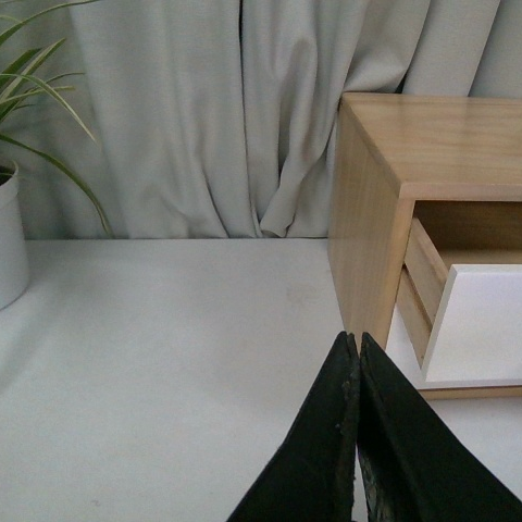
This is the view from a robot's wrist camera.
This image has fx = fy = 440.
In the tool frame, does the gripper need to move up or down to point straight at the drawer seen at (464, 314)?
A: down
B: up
A
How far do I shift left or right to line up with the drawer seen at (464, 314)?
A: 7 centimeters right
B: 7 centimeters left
A
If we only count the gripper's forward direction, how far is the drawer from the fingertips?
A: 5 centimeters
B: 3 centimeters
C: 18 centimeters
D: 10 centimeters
D
